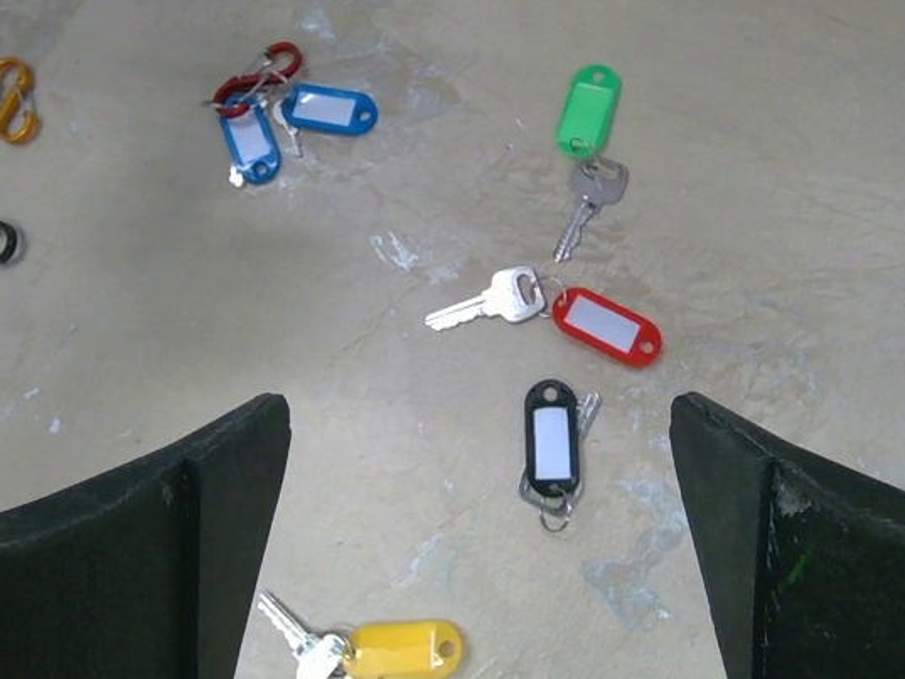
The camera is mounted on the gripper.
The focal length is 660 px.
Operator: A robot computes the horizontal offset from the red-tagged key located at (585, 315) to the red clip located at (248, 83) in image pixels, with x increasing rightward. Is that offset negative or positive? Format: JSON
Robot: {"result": "negative"}
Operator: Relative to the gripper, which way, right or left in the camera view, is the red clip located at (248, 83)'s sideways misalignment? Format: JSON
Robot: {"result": "left"}
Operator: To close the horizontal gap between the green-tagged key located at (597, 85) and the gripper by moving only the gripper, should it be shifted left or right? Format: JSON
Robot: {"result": "right"}
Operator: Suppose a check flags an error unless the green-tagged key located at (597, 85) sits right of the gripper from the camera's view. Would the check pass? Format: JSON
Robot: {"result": "yes"}
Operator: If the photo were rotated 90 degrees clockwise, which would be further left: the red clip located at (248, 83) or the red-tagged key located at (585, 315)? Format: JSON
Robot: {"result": "the red-tagged key"}
